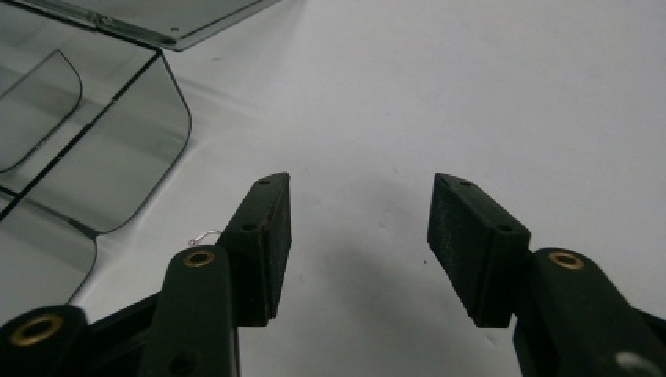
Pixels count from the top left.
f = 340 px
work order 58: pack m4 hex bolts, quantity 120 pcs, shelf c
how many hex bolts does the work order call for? it calls for 120 pcs.
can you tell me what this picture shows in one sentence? a black two-fingered gripper is held over a plain white surface, with a clear plastic container at the upper left.
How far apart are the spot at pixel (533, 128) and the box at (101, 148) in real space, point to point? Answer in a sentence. That's roughly 7.8 inches.
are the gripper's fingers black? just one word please yes
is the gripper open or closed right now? the gripper is open.
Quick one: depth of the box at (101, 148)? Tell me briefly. Estimated at 5.9 inches.
